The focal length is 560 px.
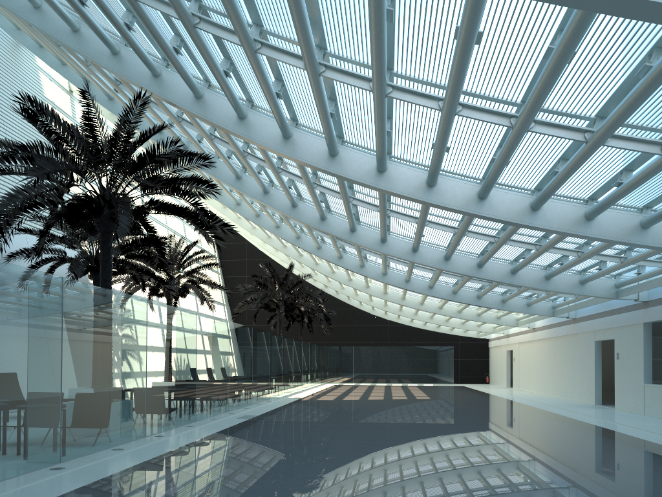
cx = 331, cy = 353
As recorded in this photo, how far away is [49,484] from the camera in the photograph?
6734mm

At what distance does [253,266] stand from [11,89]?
77.0 ft

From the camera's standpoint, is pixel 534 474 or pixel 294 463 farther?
pixel 294 463

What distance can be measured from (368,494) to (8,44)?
22.0 metres

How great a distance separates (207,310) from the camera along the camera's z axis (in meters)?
36.6

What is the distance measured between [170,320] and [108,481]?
554cm

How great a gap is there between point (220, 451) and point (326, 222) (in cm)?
925

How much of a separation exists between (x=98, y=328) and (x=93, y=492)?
3.46 metres

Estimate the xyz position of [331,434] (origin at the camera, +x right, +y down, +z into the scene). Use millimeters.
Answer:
(7, 1682, 11708)

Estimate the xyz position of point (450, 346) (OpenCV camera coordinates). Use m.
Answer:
(8.39, -0.49, 39.43)

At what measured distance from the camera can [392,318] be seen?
4062cm

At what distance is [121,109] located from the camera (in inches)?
684

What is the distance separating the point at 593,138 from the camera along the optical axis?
7.07m

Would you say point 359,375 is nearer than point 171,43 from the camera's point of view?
No

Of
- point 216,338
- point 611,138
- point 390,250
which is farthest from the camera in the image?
point 390,250

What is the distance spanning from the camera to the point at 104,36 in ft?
34.3

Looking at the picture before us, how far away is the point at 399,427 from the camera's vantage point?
42.9 ft

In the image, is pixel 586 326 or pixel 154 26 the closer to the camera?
pixel 154 26

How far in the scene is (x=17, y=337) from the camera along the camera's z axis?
7.05 m

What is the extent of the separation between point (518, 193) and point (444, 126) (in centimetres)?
306

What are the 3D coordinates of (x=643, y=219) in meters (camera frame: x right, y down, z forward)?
(5.49, -2.36, 9.90)

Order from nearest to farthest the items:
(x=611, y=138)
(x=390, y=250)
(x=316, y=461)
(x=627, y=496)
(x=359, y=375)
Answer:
(x=627, y=496) < (x=611, y=138) < (x=316, y=461) < (x=390, y=250) < (x=359, y=375)

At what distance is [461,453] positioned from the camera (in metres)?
9.26
